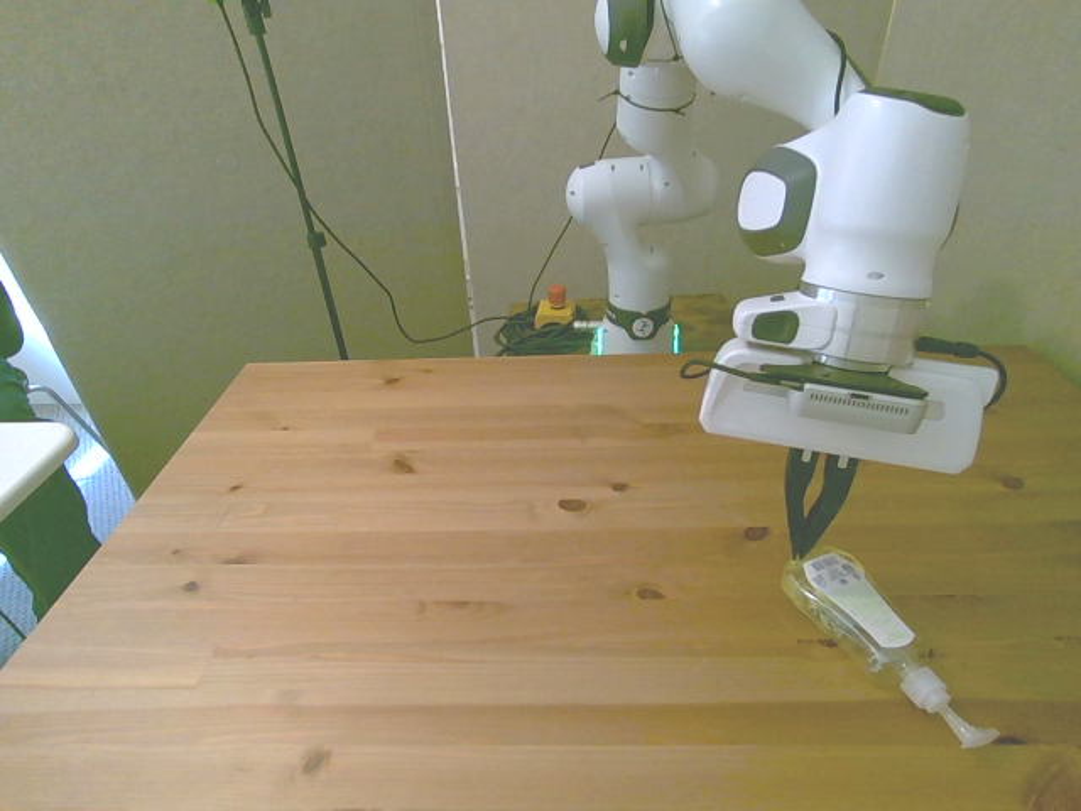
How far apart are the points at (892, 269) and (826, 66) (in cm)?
27.3
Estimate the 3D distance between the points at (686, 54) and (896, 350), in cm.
37.4
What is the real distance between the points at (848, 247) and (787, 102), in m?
0.267
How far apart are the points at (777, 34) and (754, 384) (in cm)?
33.3
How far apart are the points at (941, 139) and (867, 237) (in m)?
0.069
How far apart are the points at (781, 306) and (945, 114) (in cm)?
15.0
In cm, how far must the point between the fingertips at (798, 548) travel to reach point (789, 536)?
2.1
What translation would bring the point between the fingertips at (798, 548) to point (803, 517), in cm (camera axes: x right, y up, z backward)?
-0.4, 2.9, 2.0
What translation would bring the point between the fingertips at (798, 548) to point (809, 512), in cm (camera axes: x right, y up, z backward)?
0.4, 3.2, 1.5
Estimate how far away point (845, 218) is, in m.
0.446
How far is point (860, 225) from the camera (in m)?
0.440
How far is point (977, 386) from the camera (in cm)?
47.0
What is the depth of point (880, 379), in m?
0.481
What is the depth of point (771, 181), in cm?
50.2
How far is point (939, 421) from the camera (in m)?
0.483
